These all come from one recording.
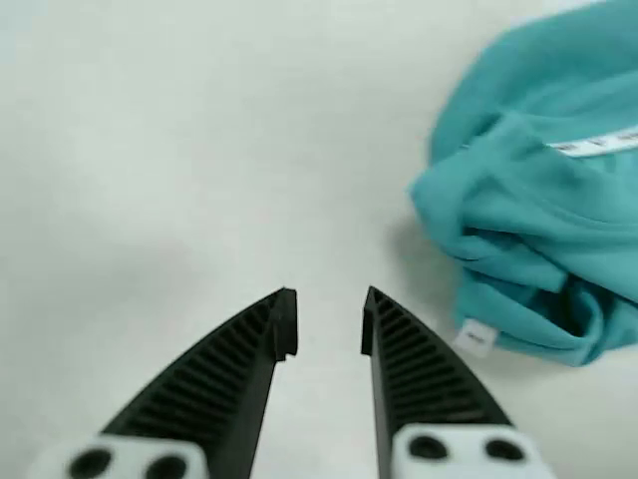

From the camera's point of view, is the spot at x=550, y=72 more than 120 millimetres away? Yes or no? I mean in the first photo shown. yes
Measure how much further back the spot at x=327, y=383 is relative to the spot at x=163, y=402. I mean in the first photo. 158 millimetres
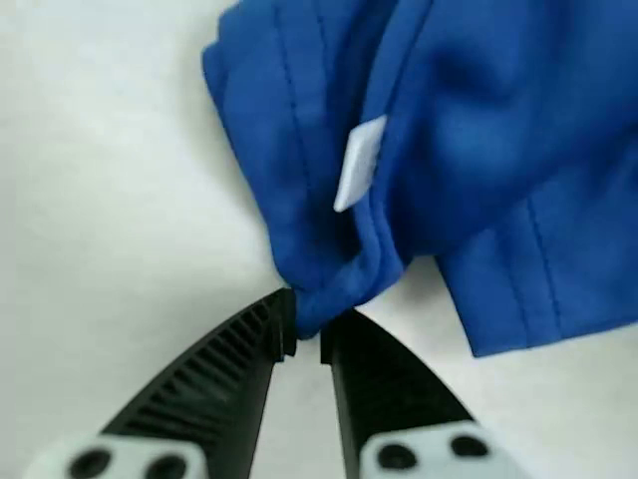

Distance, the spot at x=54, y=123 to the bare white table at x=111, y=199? 23 millimetres
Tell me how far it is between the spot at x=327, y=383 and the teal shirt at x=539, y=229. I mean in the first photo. 134 millimetres
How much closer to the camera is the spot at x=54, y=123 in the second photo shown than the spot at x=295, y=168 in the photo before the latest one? 131 millimetres
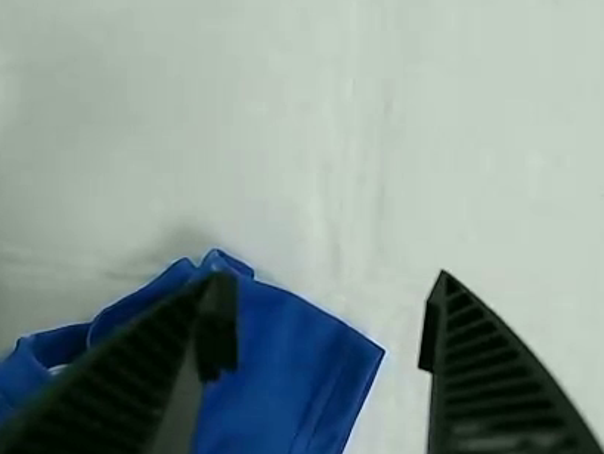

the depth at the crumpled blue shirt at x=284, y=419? 276 millimetres
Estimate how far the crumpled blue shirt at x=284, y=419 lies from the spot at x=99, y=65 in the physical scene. 174 millimetres
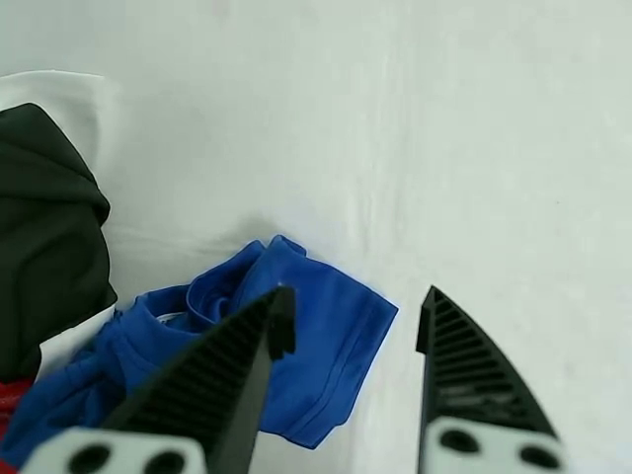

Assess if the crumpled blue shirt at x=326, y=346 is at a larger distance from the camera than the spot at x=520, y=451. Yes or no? yes
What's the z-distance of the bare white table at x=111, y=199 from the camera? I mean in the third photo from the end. 118 millimetres
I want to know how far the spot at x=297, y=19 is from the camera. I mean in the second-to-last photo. 284 millimetres
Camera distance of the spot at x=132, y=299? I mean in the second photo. 123 millimetres
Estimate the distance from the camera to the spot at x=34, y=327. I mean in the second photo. 125 millimetres
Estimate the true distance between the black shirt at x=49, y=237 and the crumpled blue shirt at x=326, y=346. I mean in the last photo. 157 millimetres
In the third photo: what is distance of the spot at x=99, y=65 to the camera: 296 millimetres
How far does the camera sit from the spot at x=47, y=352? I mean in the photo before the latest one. 278 millimetres
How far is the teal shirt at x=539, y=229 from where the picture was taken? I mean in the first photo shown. 217 millimetres
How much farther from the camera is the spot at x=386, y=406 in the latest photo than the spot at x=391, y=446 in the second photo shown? 195 millimetres
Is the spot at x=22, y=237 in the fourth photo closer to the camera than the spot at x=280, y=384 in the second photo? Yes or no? no
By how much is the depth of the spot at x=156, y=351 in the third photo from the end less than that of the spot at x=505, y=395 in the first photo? 111 millimetres
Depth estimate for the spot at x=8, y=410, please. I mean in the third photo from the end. 136 millimetres
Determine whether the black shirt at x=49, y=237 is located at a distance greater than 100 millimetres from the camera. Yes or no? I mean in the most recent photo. yes
